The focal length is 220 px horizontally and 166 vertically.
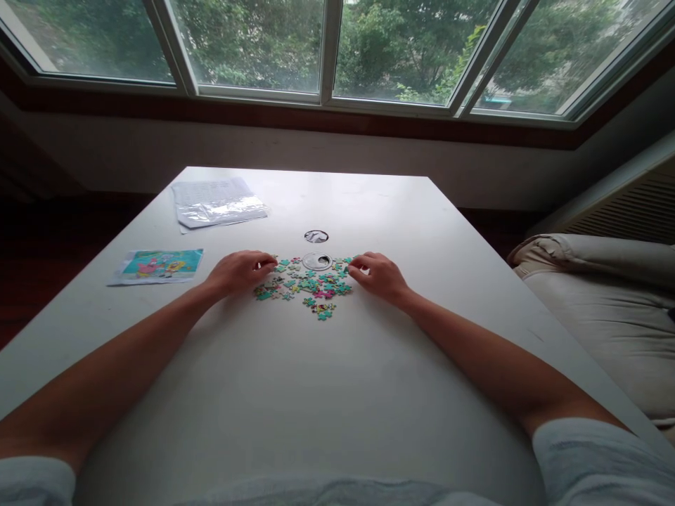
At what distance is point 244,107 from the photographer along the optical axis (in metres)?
1.136

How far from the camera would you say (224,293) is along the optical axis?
0.341 meters

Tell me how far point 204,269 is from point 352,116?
1352 mm

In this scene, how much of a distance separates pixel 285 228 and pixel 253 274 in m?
0.226

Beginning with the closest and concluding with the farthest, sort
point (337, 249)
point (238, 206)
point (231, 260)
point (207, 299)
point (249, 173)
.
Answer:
point (207, 299) → point (231, 260) → point (337, 249) → point (238, 206) → point (249, 173)

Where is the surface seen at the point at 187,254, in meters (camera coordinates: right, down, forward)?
(-0.332, 0.005, 0.467)

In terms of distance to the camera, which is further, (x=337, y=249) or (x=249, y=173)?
(x=249, y=173)

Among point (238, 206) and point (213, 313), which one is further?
point (238, 206)

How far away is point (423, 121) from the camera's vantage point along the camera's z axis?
4.122ft

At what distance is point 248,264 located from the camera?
14.50 inches

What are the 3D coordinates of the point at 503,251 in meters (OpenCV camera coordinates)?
(1.349, -0.021, 1.873)

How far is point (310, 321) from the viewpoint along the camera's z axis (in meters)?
0.381

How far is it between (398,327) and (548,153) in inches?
79.46

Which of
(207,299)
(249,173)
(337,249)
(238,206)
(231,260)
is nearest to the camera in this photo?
(207,299)

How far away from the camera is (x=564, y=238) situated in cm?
114.3

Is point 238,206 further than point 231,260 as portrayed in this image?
Yes

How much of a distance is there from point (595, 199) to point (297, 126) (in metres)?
2.005

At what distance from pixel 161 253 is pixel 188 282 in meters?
0.123

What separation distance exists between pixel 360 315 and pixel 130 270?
0.474 meters

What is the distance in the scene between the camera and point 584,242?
110.9cm

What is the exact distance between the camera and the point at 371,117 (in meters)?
1.220

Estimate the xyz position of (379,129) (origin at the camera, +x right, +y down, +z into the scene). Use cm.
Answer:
(24.3, -96.1, 129.2)

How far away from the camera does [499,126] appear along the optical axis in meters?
1.334
